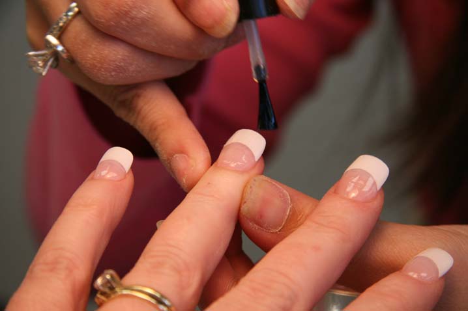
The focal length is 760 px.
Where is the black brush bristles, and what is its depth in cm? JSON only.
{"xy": [265, 108], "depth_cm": 21.2}
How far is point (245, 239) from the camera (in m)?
0.21
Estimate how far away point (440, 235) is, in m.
0.21
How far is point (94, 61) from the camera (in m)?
0.20
